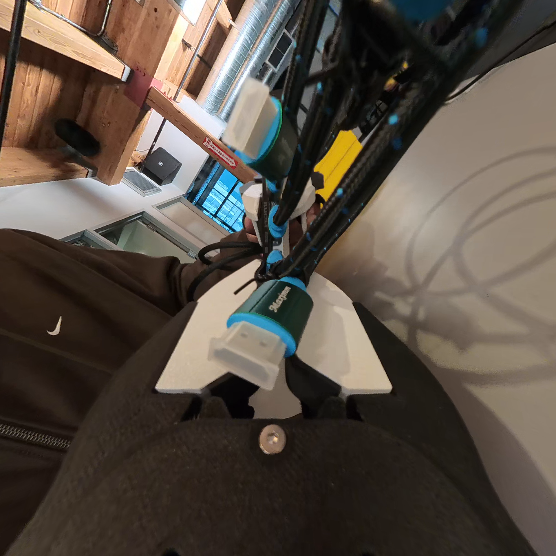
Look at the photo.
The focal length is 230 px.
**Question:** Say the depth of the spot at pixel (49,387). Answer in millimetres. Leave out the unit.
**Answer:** 226

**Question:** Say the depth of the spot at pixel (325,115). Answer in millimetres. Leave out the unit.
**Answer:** 68

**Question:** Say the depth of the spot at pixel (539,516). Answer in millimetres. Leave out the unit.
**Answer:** 81

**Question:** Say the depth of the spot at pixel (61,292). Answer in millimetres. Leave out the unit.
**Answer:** 291

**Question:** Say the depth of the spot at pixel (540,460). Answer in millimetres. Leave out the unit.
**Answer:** 88

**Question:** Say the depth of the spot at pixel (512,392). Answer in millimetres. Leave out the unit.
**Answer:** 105

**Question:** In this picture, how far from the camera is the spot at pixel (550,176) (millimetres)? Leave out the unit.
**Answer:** 152

